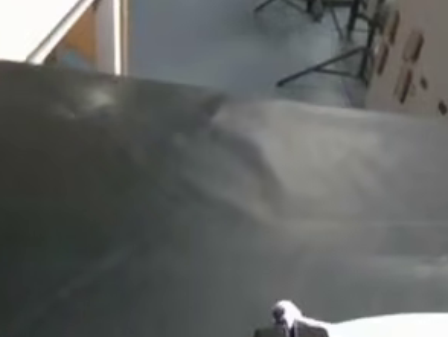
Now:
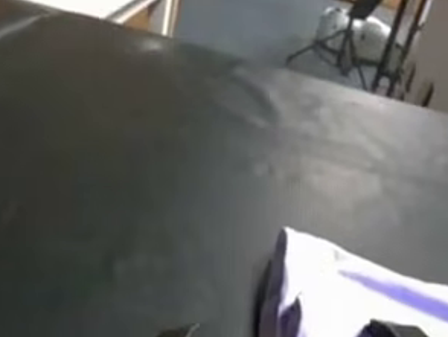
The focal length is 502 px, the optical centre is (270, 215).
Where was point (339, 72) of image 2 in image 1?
[311, 19]
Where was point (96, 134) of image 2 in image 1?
[33, 306]
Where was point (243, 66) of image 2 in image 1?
[224, 106]
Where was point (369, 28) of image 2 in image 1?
out of view
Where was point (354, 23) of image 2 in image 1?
out of view
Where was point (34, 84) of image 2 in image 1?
out of view
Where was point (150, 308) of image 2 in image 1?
out of view
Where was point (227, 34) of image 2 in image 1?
out of view
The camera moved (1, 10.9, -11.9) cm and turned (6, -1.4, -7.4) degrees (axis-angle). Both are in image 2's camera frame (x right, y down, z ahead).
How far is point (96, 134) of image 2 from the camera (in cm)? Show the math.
Match in image 1: (33, 306)
Lens distortion: small
Corrected for the turn = (33, 306) rotated by (-6, 1.4, 7.4) degrees = (30, 329)
Disparity in y = 329 - 134 = 195 px
Pixels from centre = 329 - 215 = 114 px
Depth = (focal length * move down - pixels from centre * move ahead) / disparity = (502 * 10.9 - 114 * (-11.9)) / 195 = (5471.8 - (-1356.6)) / 195 = 6828.4 / 195 = 35.0 cm
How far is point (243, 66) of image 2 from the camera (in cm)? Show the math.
Match in image 1: (224, 106)
Lens distortion: small
Corrected for the turn = (224, 106) rotated by (-6, 1.4, 7.4) degrees = (248, 156)
Disparity in y = 156 - 66 = 90 px
Pixels from centre = 156 - 215 = -59 px
Depth = (focal length * move down - pixels from centre * move ahead) / disparity = (502 * 10.9 - (-59) * (-11.9)) / 90 = (5471.8 - 702.1) / 90 = 4769.7 / 90 = 53.0 cm
